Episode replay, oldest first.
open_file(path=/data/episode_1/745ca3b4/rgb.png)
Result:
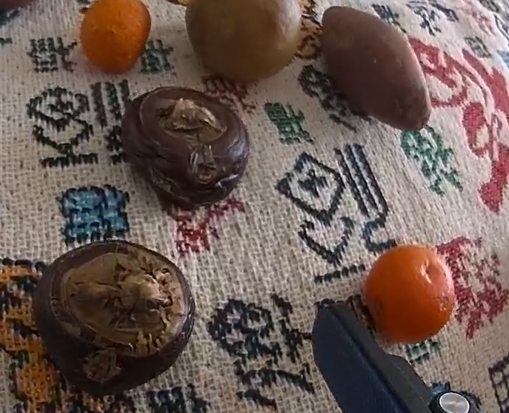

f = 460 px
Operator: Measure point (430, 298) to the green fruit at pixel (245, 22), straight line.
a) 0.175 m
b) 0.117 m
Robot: b)
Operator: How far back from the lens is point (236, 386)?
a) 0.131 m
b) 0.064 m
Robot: a)
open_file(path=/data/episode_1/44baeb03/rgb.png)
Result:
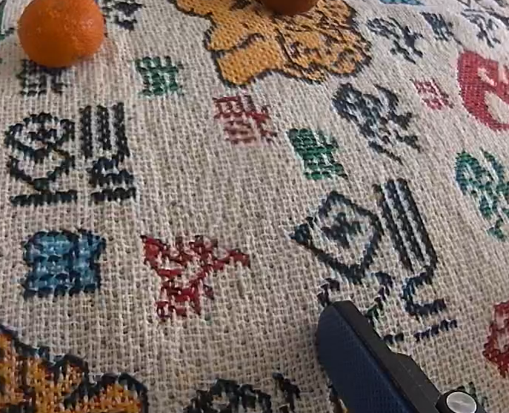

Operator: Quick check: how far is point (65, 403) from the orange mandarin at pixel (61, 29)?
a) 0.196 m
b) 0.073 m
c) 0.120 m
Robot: c)
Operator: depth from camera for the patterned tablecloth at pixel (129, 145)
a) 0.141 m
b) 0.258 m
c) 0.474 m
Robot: a)
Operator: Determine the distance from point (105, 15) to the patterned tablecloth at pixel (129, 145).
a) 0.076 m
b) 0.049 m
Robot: a)
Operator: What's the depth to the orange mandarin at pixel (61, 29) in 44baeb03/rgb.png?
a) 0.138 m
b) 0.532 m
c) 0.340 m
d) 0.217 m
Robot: a)
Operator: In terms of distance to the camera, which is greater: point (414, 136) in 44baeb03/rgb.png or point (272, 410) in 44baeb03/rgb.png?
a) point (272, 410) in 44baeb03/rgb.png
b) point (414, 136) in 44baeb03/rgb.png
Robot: b)
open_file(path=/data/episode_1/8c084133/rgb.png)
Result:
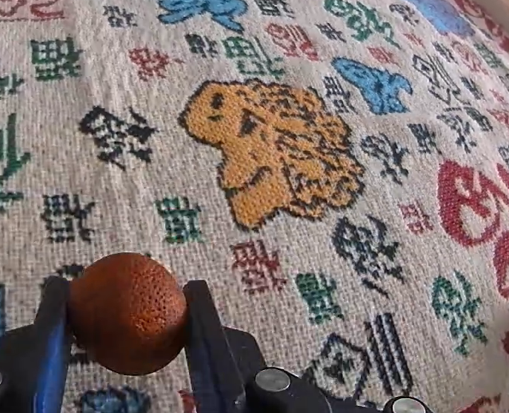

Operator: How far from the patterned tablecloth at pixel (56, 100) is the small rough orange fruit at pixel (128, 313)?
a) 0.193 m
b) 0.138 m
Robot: b)
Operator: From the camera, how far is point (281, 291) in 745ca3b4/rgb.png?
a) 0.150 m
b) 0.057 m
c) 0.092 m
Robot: a)
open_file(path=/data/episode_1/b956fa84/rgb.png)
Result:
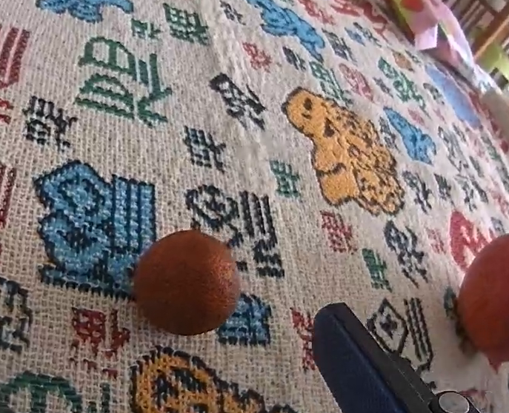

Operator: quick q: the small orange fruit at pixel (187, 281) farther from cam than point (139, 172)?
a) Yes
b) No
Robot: b)
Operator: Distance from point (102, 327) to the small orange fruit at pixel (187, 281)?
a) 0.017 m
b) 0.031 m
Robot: b)
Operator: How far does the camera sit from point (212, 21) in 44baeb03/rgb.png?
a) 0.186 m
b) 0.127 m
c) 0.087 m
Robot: a)
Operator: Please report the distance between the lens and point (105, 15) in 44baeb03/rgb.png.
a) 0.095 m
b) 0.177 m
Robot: b)
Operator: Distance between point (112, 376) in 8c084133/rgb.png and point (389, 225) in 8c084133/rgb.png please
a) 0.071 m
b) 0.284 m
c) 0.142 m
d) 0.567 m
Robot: c)
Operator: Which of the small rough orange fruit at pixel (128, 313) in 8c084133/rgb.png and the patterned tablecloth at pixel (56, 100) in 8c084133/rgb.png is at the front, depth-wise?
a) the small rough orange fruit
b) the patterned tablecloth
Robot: a)
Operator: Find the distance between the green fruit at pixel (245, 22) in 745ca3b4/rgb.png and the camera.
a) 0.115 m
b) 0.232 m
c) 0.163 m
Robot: c)
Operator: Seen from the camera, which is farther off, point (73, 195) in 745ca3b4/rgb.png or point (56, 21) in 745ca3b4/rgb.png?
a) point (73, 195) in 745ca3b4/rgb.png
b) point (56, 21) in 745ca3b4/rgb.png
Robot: b)
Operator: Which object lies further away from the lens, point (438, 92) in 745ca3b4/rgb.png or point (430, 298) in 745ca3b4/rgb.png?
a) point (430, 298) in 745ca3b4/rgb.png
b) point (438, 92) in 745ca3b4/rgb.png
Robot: b)
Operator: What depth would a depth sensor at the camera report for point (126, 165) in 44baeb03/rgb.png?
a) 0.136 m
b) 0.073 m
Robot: a)
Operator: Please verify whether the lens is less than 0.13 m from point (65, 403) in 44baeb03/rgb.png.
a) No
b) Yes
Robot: b)
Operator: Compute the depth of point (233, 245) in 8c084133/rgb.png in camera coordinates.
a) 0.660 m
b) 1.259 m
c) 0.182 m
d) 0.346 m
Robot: c)
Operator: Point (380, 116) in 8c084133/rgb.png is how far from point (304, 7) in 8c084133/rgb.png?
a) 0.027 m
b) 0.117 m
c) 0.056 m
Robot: b)
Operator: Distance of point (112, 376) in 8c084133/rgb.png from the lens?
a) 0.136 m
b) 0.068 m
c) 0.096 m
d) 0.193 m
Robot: a)
